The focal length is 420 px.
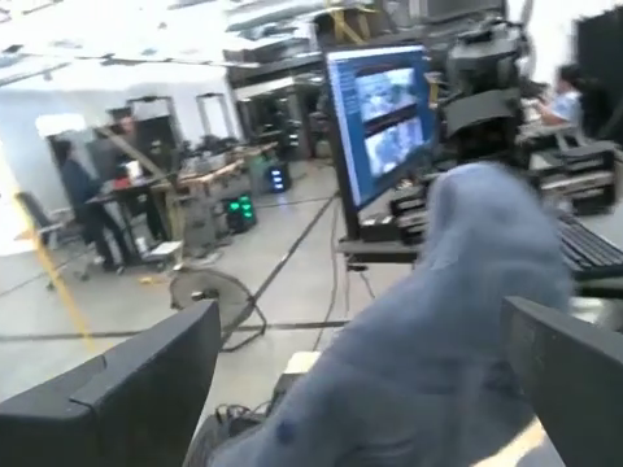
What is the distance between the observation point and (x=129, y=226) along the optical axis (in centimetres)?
496.0

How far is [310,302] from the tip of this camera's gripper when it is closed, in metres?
3.269

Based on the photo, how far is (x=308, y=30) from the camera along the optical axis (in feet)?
19.643

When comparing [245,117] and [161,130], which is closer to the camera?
[161,130]

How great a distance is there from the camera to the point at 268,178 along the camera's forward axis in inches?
255.18

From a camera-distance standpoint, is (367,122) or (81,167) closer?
(367,122)

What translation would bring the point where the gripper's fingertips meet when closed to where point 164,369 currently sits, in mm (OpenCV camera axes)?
(-38, 5, -32)

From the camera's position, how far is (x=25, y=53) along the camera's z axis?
516.9 centimetres

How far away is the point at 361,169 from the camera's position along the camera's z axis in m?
1.180

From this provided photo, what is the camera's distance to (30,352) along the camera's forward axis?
11.272 feet

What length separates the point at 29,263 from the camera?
5648 mm

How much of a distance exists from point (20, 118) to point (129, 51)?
1597mm

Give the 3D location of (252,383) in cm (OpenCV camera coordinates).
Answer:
(-34.9, 88.8, 247.8)

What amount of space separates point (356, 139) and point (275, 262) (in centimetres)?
331.6

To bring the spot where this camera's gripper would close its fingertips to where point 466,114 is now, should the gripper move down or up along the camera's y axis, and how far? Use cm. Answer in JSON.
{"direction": "up", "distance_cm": 12.3}

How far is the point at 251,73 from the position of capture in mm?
6022

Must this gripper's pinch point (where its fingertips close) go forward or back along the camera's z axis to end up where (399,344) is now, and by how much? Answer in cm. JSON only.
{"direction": "forward", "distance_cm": 6.9}

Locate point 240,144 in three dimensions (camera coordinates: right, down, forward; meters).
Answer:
(-1.041, -1.307, 6.228)

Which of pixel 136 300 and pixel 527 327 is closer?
pixel 527 327

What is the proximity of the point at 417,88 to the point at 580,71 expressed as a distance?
4.420 metres

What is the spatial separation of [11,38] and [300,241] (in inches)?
168.50

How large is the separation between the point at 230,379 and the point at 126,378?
8.830 feet

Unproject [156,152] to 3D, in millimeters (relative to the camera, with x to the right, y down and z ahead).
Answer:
(-1847, -965, 5031)

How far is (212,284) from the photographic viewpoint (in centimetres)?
285.4

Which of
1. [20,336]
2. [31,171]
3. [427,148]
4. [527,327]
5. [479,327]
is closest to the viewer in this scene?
[527,327]

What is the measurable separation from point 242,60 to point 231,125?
2.986ft

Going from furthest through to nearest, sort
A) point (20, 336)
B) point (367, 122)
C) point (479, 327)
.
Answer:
point (20, 336), point (367, 122), point (479, 327)
